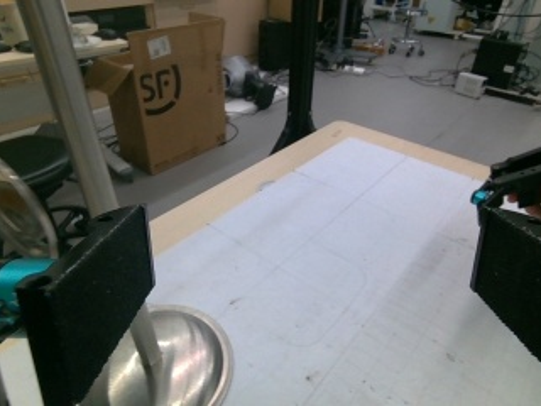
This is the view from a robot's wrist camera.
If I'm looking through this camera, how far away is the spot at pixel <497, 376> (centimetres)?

About 35.2 cm from the camera.

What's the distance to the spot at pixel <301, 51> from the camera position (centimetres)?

145.4 cm.

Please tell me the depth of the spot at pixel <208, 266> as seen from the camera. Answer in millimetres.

Its depth is about 465 mm.

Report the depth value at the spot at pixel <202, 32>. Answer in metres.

Estimated at 1.734 m.

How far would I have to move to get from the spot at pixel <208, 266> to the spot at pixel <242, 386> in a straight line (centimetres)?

Around 16.2 cm.

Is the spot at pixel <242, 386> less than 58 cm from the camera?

yes

